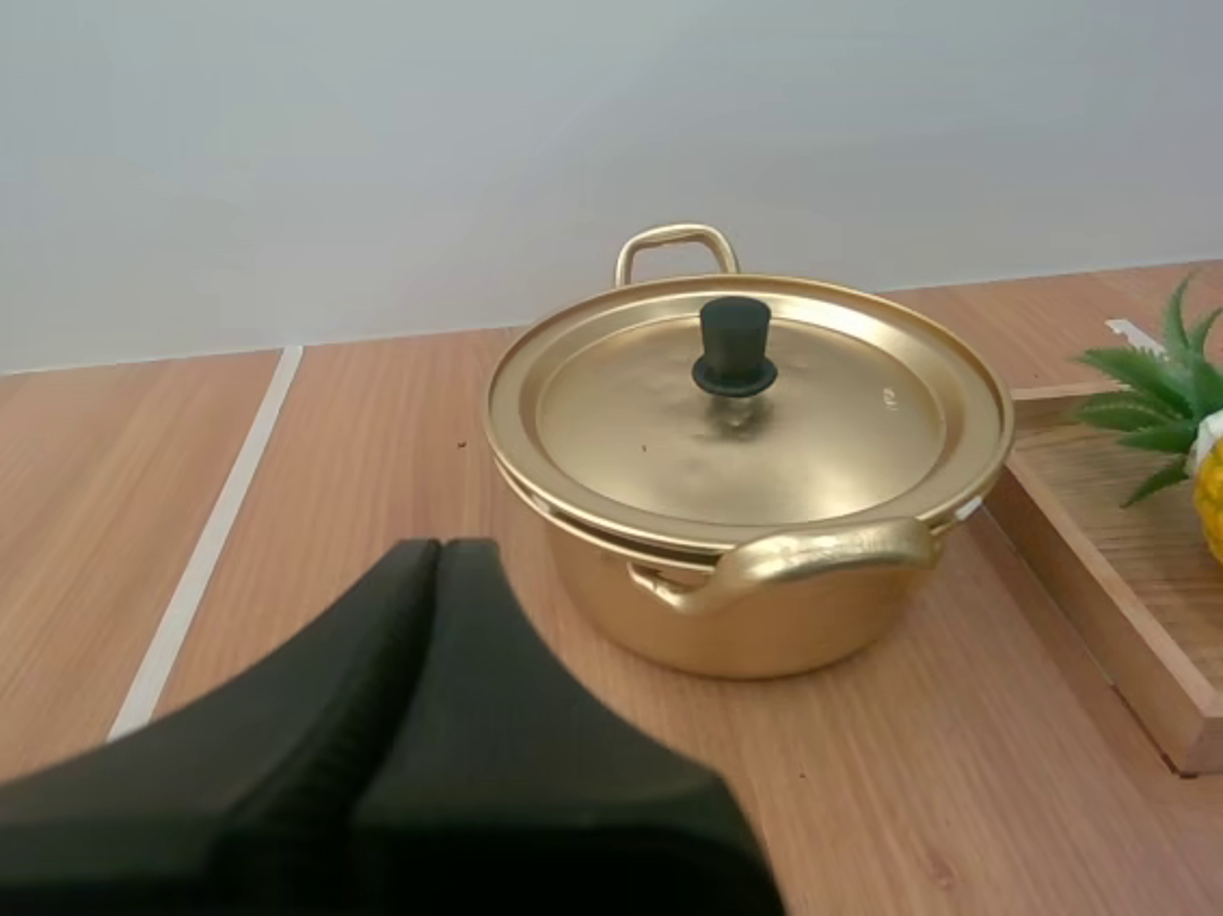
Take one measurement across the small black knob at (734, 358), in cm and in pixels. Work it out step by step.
Actual size: about 3.3 cm
Edges: (734, 297), (734, 398)
Apparent size = 398 - 297 = 101 px
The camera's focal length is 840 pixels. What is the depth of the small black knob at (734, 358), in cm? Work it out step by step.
Depth = focal length * actual size / apparent size = 840 * 3.3 / 101 = 27.4 cm
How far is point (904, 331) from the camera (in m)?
0.311
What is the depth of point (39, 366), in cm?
51.4
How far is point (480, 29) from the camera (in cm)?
41.2
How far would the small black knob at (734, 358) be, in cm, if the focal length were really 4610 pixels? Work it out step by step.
Depth = focal length * actual size / apparent size = 4610 * 3.3 / 101 = 150.6 cm
